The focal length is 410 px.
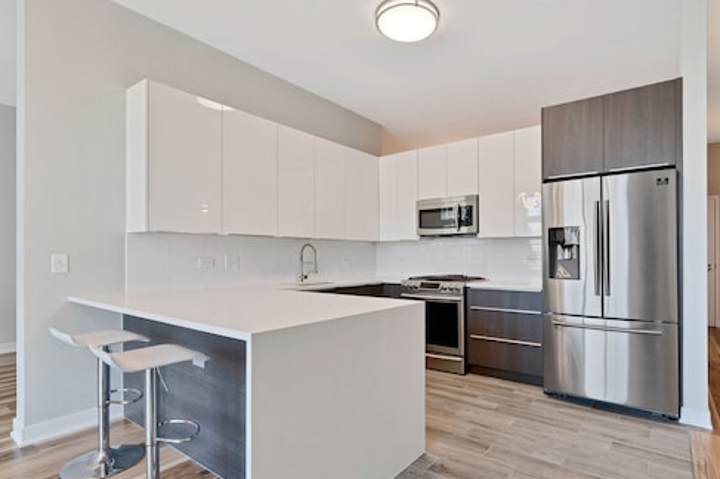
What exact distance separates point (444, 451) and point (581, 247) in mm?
1771

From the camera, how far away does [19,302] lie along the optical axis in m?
2.69

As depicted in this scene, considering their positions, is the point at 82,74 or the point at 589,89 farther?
the point at 589,89

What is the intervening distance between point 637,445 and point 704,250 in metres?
1.32

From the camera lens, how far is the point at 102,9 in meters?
3.05

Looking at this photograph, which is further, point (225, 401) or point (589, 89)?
point (589, 89)

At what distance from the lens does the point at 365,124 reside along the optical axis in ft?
17.3

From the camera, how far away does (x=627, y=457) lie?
213 cm

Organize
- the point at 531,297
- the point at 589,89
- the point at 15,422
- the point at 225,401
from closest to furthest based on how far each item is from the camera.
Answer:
the point at 225,401 < the point at 15,422 < the point at 531,297 < the point at 589,89

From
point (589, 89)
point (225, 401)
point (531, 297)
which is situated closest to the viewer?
point (225, 401)

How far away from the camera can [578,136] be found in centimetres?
304

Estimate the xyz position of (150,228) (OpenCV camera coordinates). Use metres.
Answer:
(-1.39, -0.07, 2.91)

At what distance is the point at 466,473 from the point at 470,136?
4.67m

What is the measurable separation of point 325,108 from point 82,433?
3.60 m

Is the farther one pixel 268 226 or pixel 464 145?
pixel 464 145

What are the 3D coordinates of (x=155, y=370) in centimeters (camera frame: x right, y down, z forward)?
(-91, 59, 193)

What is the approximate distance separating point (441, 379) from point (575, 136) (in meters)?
2.37

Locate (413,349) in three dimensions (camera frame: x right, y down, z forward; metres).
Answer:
(0.30, 0.60, 2.17)

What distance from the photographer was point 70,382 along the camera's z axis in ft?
9.32

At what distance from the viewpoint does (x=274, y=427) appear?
4.80ft

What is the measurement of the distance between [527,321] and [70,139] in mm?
3623

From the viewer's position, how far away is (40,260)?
2.74m

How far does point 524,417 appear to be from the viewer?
2726mm
